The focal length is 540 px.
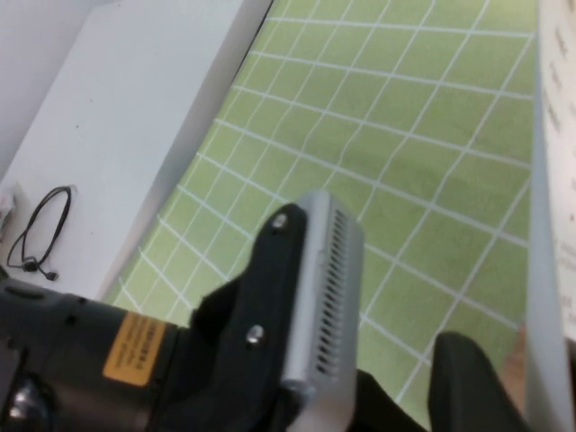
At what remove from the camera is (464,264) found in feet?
1.013

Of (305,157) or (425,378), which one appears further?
(305,157)

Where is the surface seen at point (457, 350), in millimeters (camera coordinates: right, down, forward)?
(33, 24, 105)

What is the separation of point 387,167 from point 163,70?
1.554 feet

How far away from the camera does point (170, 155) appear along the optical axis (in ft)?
2.090

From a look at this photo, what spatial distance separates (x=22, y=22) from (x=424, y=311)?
3.438 feet

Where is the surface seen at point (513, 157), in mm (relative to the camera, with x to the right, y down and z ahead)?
(132, -41, 319)

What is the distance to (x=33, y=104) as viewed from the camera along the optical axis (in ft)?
3.631

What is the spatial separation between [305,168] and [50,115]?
29.30 inches

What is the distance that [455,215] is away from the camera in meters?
0.326

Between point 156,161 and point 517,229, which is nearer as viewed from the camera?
point 517,229

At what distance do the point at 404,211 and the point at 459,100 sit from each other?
0.269 feet

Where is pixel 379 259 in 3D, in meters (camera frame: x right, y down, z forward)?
(0.060, 0.020, 0.349)

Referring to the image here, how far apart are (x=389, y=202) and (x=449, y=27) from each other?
0.141 m

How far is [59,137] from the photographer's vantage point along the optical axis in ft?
3.043

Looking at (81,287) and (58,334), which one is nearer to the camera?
(58,334)

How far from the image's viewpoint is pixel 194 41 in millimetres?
717

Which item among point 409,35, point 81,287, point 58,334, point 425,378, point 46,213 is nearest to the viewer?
point 58,334

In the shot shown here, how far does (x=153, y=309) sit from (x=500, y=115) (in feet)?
1.138

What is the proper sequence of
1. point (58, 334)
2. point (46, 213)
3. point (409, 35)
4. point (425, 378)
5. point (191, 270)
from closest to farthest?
point (58, 334) < point (425, 378) < point (409, 35) < point (191, 270) < point (46, 213)

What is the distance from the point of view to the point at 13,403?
6.88 inches

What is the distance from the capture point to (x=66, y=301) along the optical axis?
0.651 ft

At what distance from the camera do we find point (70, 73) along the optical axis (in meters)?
1.038
